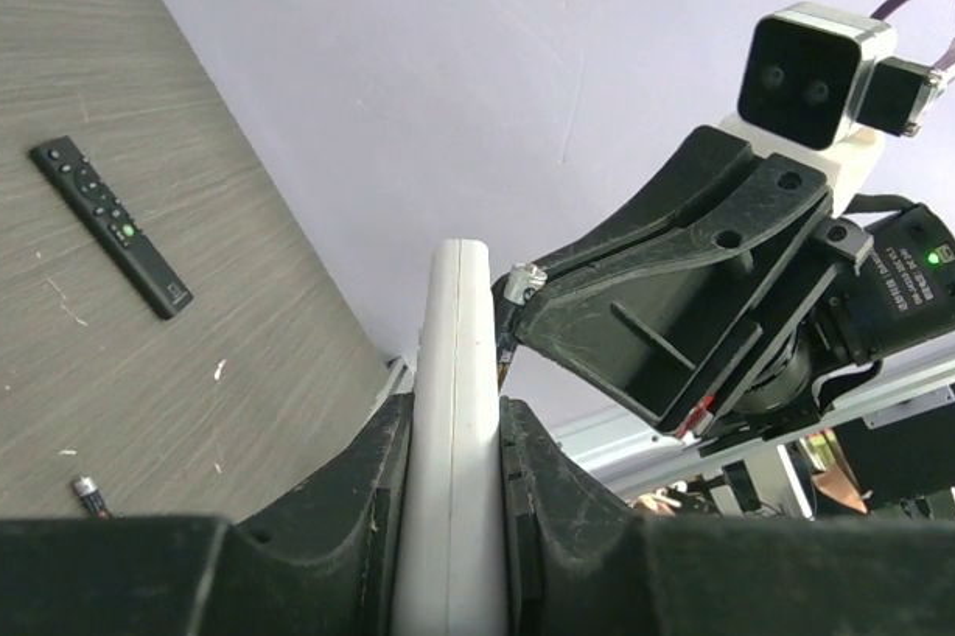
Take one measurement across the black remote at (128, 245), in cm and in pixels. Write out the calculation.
Real size ≈ 15.0 cm
Edge pixels: (46, 142), (180, 309)
Size in the image = √((180 − 46)² + (309 − 142)²) = 214 px
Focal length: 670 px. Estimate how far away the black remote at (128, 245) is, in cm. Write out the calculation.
Distance = focal length × real size ÷ size in the image = 670 × 15.0 ÷ 214 = 47.0 cm
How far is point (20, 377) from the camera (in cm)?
39.7
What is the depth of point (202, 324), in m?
0.570
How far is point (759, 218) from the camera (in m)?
0.216
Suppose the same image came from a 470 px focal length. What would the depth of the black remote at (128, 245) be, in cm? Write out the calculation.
Distance = focal length × real size ÷ size in the image = 470 × 15.0 ÷ 214 = 32.9 cm
